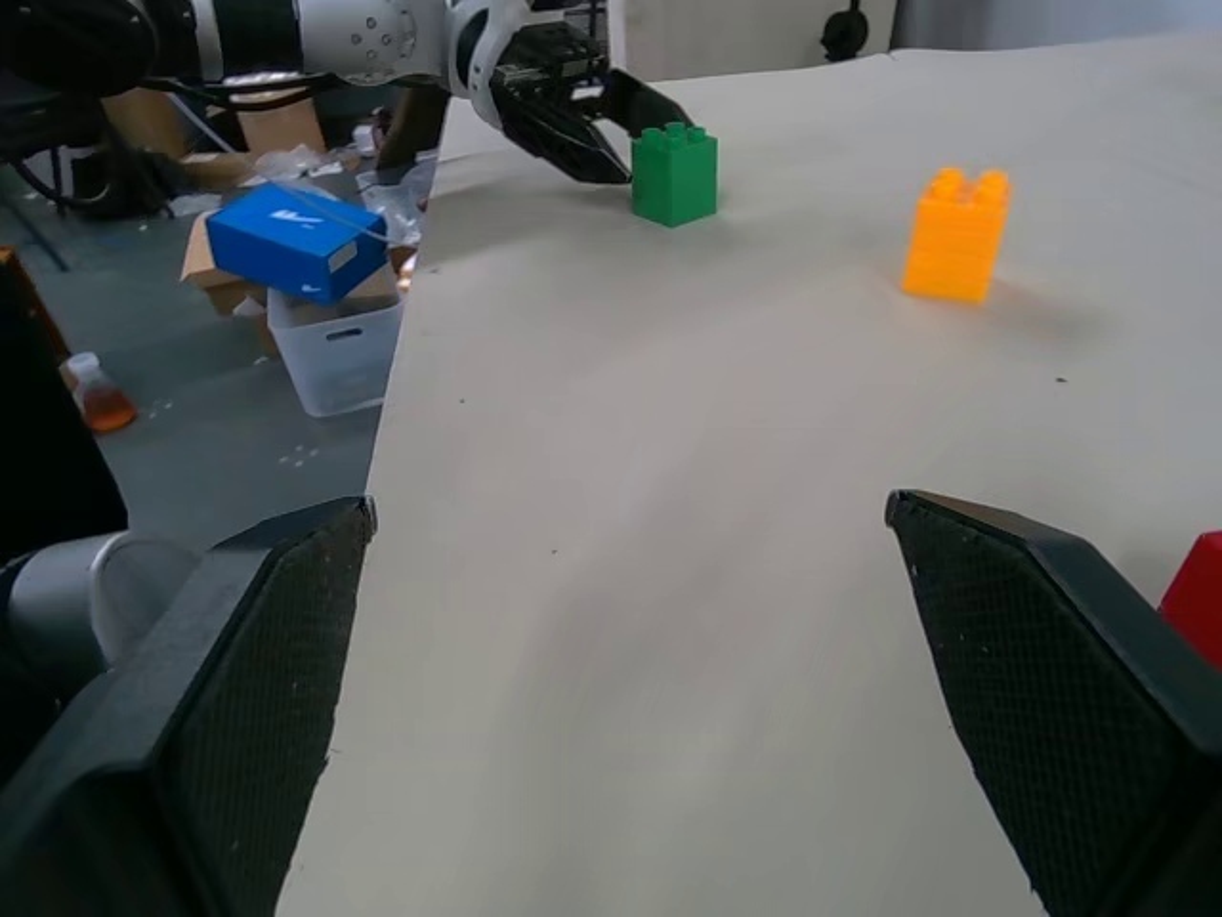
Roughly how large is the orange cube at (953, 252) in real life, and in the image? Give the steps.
Real span ≈ 4.4 cm
Edges: (946, 296), (967, 182)
Apparent span = √((967 − 946)² + (296 − 182)²) = 116 px
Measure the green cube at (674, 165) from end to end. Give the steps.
Real span ≈ 4.7 cm
Edges: (674, 125), (674, 226)
Apparent span = 226 − 125 = 101 px
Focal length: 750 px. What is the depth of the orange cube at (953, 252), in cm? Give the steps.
Distance from the camera = focal length × real span ÷ apparent span = 750 × 4.4 ÷ 116 = 28.4 cm
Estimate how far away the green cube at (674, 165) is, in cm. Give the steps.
Distance from the camera = focal length × real span ÷ apparent span = 750 × 4.7 ÷ 101 = 34.9 cm
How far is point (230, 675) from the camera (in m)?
0.063
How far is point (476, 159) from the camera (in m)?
0.513
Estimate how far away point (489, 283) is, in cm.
34.3
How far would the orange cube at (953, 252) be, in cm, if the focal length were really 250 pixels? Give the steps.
Distance from the camera = focal length × real span ÷ apparent span = 250 × 4.4 ÷ 116 = 9.5 cm
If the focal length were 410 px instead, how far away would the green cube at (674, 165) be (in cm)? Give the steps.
Distance from the camera = focal length × real span ÷ apparent span = 410 × 4.7 ÷ 101 = 19.1 cm
